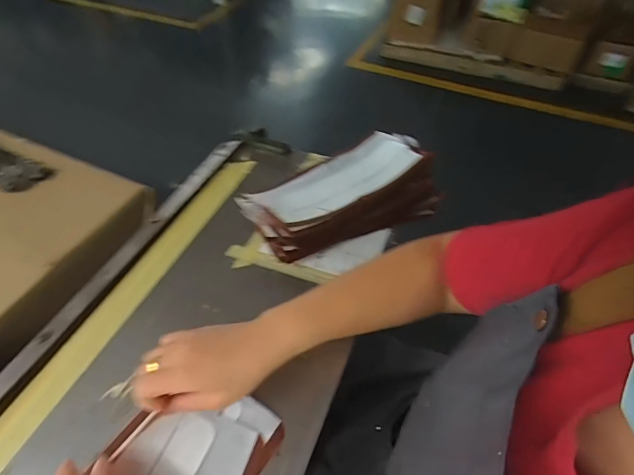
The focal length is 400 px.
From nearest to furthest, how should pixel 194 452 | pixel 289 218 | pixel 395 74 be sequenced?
pixel 194 452, pixel 289 218, pixel 395 74

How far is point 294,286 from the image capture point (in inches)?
18.73

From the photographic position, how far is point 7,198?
777 mm

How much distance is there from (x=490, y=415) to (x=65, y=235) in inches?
28.80

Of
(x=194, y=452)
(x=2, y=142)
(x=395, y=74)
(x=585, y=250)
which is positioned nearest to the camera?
(x=585, y=250)

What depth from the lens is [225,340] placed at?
1.117 feet

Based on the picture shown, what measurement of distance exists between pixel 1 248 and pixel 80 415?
472 mm

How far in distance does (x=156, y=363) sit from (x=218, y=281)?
0.157 meters

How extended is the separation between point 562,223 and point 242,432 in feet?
1.041

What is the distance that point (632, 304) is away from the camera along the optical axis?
0.712 ft

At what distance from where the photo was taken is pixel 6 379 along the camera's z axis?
0.395 meters

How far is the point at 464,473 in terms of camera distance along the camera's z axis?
228 mm

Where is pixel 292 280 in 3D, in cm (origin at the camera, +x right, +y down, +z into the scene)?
(-2.9, 5.1, 47.9)

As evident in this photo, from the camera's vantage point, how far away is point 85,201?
762mm

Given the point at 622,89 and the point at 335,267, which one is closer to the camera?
the point at 335,267

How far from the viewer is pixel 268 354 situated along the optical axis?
0.345 metres

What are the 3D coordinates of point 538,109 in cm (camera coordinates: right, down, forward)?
(106.9, -61.9, 192.3)

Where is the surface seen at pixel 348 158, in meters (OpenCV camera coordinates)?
(0.044, -0.111, 0.559)

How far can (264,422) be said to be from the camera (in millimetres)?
368

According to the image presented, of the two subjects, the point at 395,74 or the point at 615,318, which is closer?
the point at 615,318

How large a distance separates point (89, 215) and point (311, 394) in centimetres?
57.4

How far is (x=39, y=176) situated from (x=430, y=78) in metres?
2.092

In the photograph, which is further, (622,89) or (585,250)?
(622,89)
